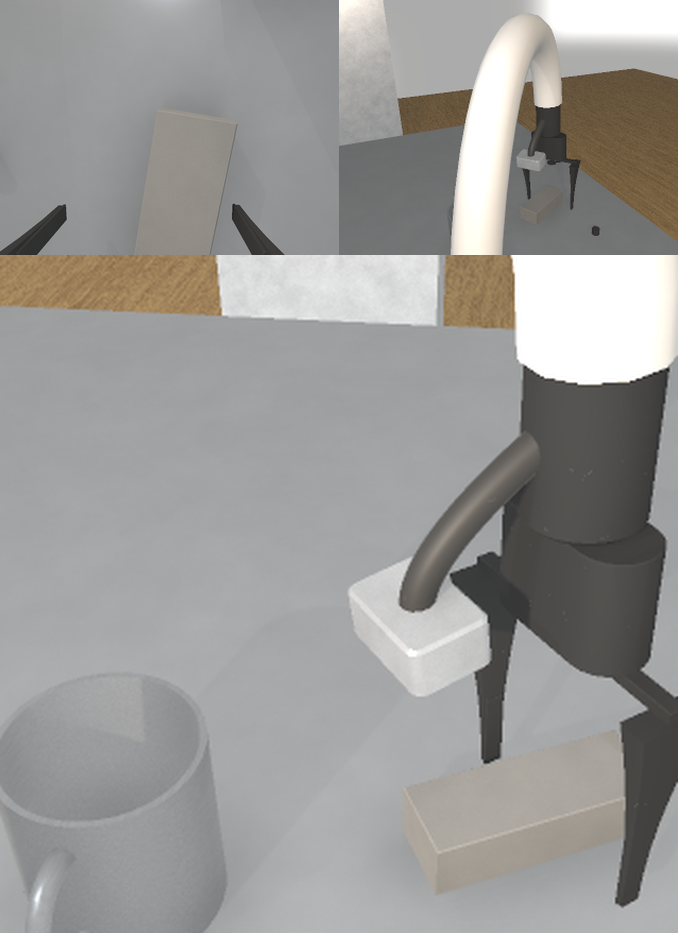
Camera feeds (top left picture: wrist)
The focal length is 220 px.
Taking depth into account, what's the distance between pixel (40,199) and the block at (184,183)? 10.6 cm
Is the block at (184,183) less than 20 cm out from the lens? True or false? true
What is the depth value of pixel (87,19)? 13.6 cm
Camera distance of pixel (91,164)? 14.8 cm
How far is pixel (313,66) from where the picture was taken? 13.7 cm
